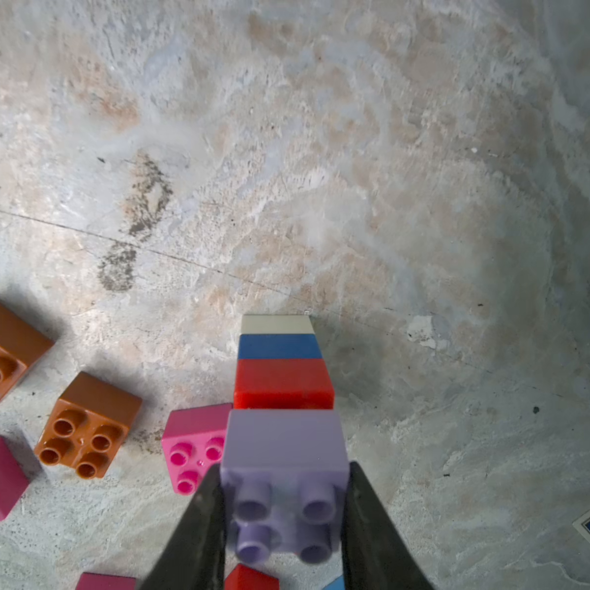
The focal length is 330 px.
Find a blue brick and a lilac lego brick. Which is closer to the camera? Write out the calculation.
Blue brick: at (257, 345), depth ≈ 13.1 cm
Lilac lego brick: at (284, 468), depth ≈ 8.1 cm
Comparison: 8.1 < 13.1
Answer: lilac lego brick
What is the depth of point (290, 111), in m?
0.127
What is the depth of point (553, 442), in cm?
19.4
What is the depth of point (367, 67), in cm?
12.5
